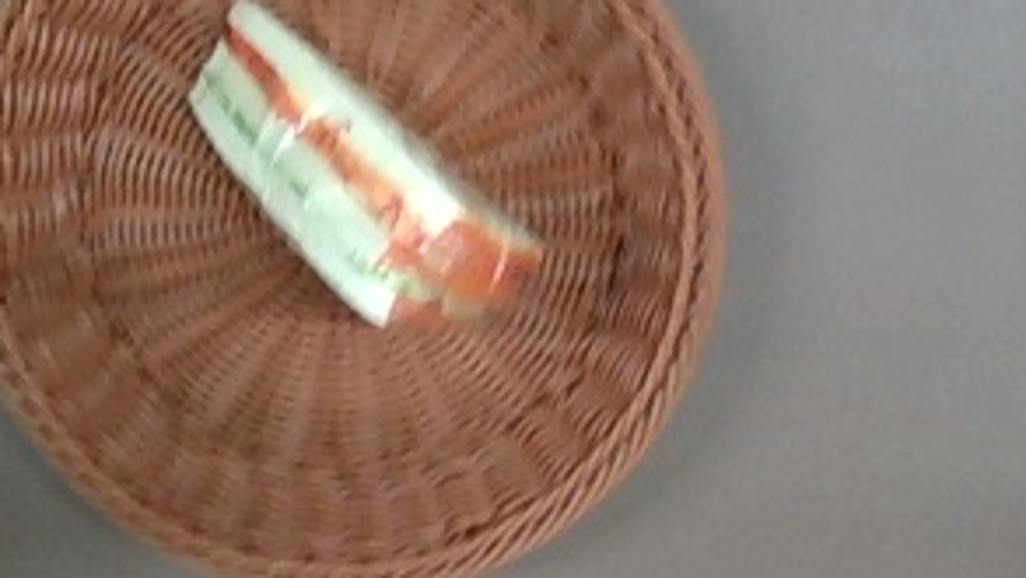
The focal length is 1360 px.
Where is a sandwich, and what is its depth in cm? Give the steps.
Pixel: (355, 173)
Edges: (291, 243), (395, 125)
Size in pixels = √((395 − 291)² + (243 − 125)²) = 157 px
Real size ≈ 5.5 cm
Depth = focal length × real size / size in pixels = 1360 × 5.5 / 157 = 47.6 cm
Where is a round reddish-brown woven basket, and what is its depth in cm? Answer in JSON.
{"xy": [99, 334], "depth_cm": 55.8}
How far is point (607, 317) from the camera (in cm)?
55.1
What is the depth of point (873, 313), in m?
0.575
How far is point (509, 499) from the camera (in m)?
0.548
